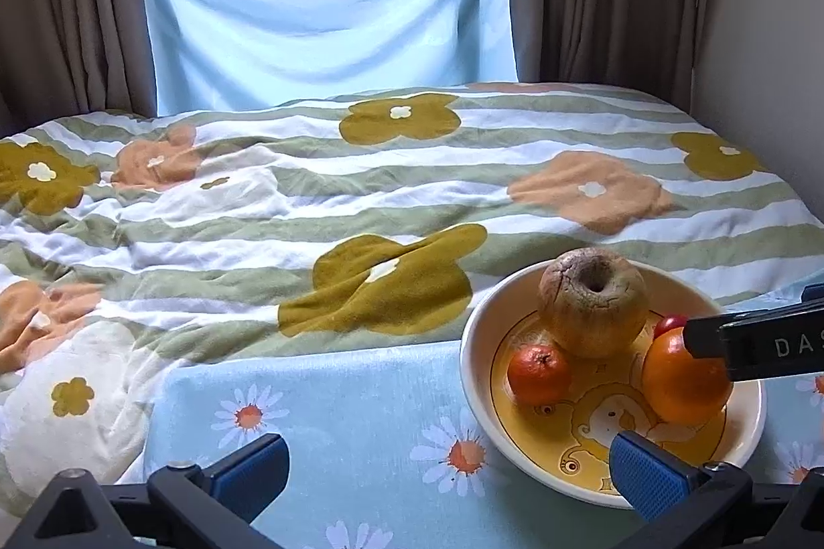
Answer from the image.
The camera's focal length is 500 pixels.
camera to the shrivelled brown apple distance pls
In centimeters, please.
29.4

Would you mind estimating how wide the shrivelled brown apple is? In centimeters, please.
6.9

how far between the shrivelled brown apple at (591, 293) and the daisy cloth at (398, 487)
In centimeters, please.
16.2

